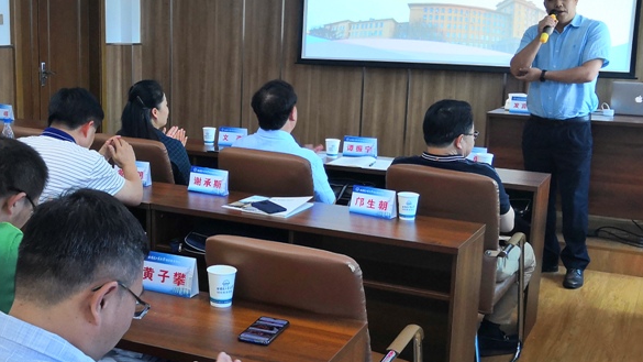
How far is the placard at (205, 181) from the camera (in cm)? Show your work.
Endpoints: (189, 178), (228, 184)
True size ≈ 16.6 cm
Size in the image = √((228 - 189)² + (184 - 178)²) = 39 px
Focal length ≈ 880 px
Distance = focal length × true size / size in the image = 880 × 16.6 / 39 = 374.6 cm
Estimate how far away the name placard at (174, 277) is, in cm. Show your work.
Endpoints: (143, 274), (198, 274)
True size ≈ 14.8 cm
Size in the image = 198 - 143 = 55 px
Distance = focal length × true size / size in the image = 880 × 14.8 / 55 = 236.8 cm
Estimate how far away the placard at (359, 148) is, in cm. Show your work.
Endpoints: (341, 146), (377, 148)
True size ≈ 19.1 cm
Size in the image = √((377 - 341)² + (148 - 146)²) = 36 px
Distance = focal length × true size / size in the image = 880 × 19.1 / 36 = 466.9 cm
